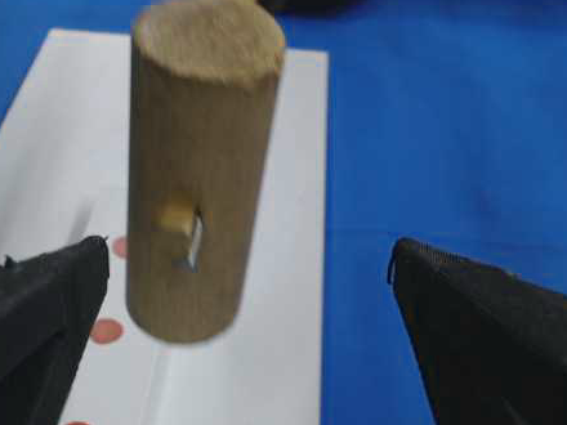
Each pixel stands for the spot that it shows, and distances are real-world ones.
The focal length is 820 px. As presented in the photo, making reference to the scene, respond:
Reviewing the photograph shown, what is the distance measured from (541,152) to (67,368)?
0.505 m

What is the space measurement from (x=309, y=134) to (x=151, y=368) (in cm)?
23.6

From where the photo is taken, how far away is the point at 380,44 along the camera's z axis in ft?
2.232

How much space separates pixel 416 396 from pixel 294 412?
67 mm

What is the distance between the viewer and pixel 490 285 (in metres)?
0.128

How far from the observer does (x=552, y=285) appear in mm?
495

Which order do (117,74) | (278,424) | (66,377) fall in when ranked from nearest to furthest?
(66,377) → (278,424) → (117,74)

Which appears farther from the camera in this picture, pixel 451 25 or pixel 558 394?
pixel 451 25

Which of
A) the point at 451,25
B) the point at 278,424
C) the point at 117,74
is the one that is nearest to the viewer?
the point at 278,424

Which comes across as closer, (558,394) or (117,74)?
(558,394)

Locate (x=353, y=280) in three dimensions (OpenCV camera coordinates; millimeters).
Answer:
(41, 40, 482)

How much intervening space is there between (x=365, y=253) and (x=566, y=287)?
12.0 cm

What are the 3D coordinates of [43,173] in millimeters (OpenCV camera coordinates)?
(-155, -25, 522)

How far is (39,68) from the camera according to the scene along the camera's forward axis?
2.001 feet

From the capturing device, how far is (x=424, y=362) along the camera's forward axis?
14.6cm

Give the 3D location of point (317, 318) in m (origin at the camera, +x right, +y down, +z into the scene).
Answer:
(0.019, 0.058, 0.451)

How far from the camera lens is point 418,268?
14.7cm

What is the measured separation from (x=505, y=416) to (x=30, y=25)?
609 millimetres

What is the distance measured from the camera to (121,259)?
449 mm

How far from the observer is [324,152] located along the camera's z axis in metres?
0.561

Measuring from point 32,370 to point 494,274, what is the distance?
0.257 feet

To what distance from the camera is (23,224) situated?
0.485m

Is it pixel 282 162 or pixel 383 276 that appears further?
pixel 282 162
